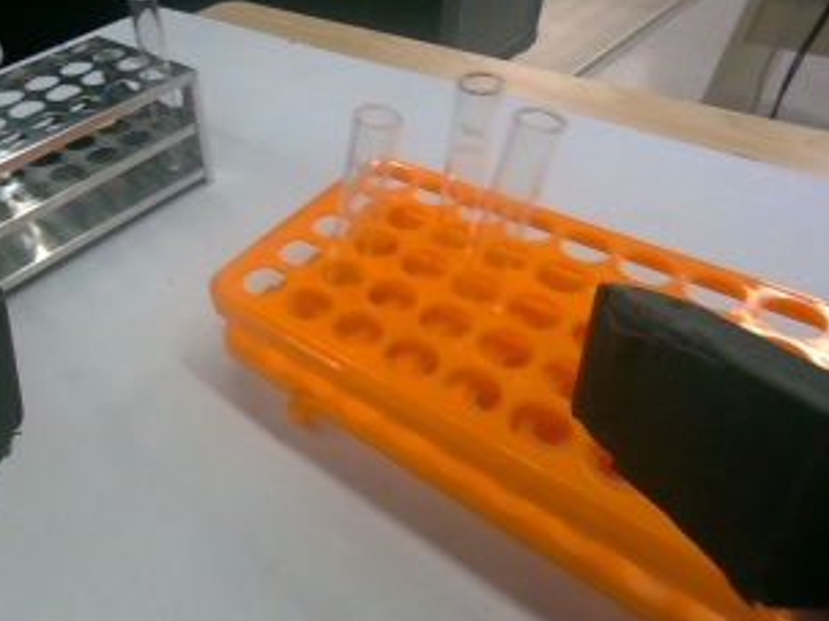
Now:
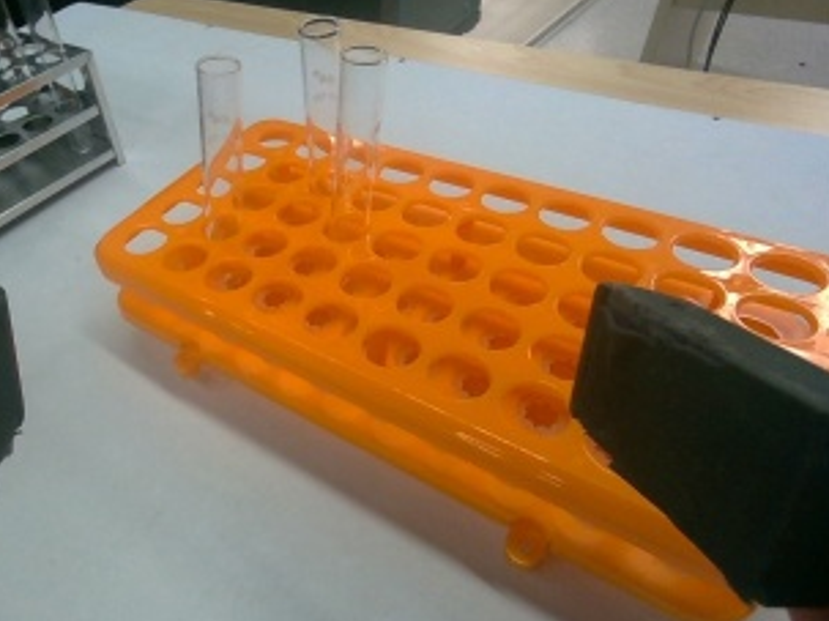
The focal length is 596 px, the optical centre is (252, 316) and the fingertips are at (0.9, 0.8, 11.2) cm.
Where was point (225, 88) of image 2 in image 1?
[383, 140]
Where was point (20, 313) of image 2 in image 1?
[111, 335]
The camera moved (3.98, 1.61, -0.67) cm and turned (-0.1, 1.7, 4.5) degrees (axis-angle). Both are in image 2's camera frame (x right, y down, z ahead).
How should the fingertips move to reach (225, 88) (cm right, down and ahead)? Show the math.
Same point in image 1: (383, 140)
Lens distortion: small
Corrected for the turn = (383, 140) rotated by (0.1, -1.7, -4.5) degrees = (351, 131)
Parallax in x = 351 - 225 = 126 px
Pixels from centre = 351 - 252 = 99 px
Depth = (focal length · move right - pixels from centre · move ahead) / parallax = (596 · 3.98 - 99 · (-0.67)) / 126 = (2372.08 - (-66.33)) / 126 = 2438.41 / 126 = 19.4 cm
Right of the camera = (x - centre x) · depth / focal length = (225 - 252) · 19.4 / 596 = -0.9 cm
Down from the camera = (y - centre y) · depth / focal length = (88 - 316) · 19.4 / 596 = -7.4 cm
From the fingertips = (right, down, depth) - fingertips = (-0.9, -7.4, 19.4) - (0.9, 0.8, 11.2) = (-1.8, -8.2, 8.2) cm
Between the fingers? no
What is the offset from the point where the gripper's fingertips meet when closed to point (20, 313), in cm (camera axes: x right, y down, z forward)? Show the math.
Same point in image 1: (111, 335)
Lens distortion: small
Corrected for the turn = (111, 335) rotated by (0.1, -1.7, -4.5) degrees = (94, 346)
Parallax in x = 94 - 20 = 74 px
Pixels from centre = 94 - 252 = -158 px
Depth = (focal length · move right - pixels from centre · move ahead) / parallax = (596 · 3.98 - (-158) · (-0.67)) / 74 = (2372.08 - 105.86) / 74 = 2266.22 / 74 = 30.6 cm
Right of the camera = (x - centre x) · depth / focal length = (20 - 252) · 30.6 / 596 = -11.9 cm
Down from the camera = (y - centre y) · depth / focal length = (313 - 316) · 30.6 / 596 = -0.2 cm
From the fingertips = (right, down, depth) - fingertips = (-11.9, -0.2, 30.6) - (0.9, 0.8, 11.2) = (-12.8, -1.0, 19.4) cm
Between the fingers? no
